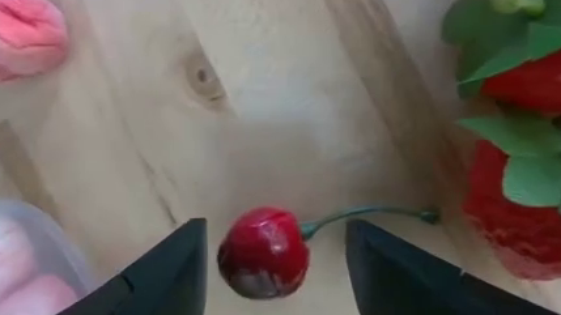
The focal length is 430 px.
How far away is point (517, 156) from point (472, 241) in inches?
1.36

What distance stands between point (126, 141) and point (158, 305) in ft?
0.22

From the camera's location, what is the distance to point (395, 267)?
0.09m

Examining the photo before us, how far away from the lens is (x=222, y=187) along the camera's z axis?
0.12 m

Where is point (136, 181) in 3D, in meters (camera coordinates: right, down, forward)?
(-0.041, 0.007, 0.119)

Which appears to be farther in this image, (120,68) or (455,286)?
(120,68)

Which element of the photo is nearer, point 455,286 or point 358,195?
point 455,286

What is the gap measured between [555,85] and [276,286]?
67mm

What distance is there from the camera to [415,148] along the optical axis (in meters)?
0.10

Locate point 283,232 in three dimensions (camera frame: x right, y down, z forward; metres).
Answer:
(0.000, 0.017, 0.098)

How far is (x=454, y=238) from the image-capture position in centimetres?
10.8

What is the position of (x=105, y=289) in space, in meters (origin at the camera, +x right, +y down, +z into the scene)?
(-0.028, 0.021, 0.065)

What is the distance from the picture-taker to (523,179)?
3.03 inches

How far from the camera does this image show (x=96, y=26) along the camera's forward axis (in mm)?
113

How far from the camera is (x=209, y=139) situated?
0.11 metres

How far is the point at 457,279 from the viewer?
7.7 centimetres

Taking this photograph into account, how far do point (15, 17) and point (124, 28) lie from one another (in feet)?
0.09

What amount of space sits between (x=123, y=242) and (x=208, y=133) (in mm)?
43

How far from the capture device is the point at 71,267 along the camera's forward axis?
4.78 inches

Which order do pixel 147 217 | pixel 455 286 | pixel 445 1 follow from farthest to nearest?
1. pixel 147 217
2. pixel 445 1
3. pixel 455 286

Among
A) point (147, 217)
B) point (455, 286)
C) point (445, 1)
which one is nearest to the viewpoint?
point (455, 286)

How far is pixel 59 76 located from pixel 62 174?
29 mm
